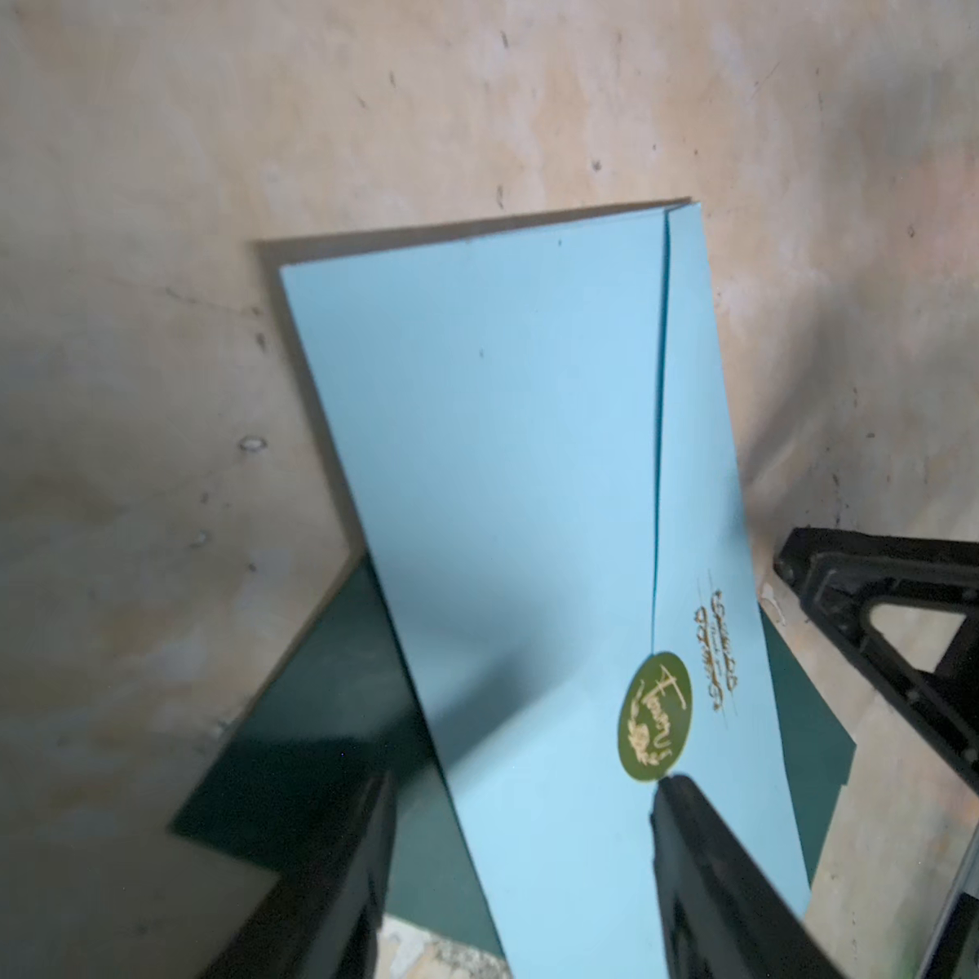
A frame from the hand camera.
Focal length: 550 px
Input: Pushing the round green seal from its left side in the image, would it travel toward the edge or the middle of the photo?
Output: the edge
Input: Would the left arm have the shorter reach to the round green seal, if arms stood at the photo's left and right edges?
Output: no
